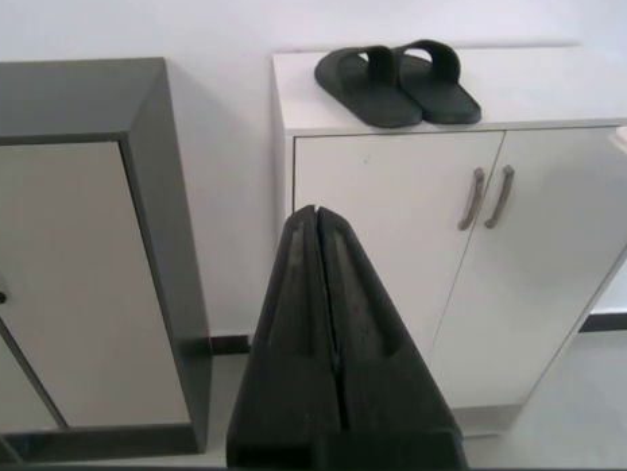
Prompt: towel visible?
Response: No.

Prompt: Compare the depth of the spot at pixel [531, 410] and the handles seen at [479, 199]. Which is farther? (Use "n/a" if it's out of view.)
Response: The spot at pixel [531, 410].

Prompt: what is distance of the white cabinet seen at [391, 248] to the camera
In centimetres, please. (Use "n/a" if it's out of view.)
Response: Approx. 51.6 cm.

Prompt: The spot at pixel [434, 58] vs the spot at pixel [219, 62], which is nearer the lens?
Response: The spot at pixel [434, 58].

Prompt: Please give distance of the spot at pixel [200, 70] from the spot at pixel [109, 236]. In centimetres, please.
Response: Approx. 28.1 cm.

